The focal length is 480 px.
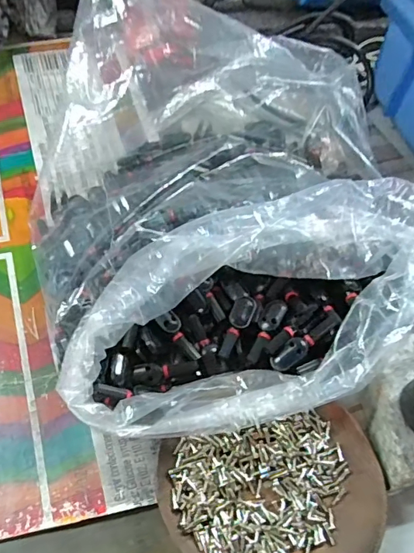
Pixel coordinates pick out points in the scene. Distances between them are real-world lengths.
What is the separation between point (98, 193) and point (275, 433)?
205 mm

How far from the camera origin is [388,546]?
246 millimetres

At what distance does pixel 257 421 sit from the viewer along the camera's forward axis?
0.848 ft

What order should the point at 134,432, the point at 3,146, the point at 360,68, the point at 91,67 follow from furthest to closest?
the point at 360,68 → the point at 3,146 → the point at 91,67 → the point at 134,432

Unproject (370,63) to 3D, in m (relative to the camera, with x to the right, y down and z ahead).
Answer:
(0.139, -0.182, 0.463)

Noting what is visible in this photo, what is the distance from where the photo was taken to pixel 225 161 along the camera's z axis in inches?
14.27

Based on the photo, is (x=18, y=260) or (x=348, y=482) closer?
(x=348, y=482)

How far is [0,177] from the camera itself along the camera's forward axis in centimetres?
35.7

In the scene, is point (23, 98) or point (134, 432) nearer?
point (134, 432)

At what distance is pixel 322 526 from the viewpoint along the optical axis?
0.777 feet

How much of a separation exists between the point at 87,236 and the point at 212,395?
0.126m

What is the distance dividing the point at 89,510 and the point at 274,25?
42.6 centimetres

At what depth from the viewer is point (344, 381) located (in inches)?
10.30

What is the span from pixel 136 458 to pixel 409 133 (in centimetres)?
34.1

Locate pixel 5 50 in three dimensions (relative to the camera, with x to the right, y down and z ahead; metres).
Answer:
(-0.183, -0.201, 0.442)

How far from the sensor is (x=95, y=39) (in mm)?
299

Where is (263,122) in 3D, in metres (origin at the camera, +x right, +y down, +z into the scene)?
(0.045, -0.126, 0.428)

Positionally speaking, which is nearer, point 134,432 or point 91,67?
point 134,432

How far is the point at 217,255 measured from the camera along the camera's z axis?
0.259 meters

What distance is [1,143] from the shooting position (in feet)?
1.241

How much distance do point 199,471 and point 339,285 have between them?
13.8cm

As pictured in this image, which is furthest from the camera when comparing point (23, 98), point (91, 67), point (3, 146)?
point (23, 98)

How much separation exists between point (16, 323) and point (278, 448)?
0.172 meters
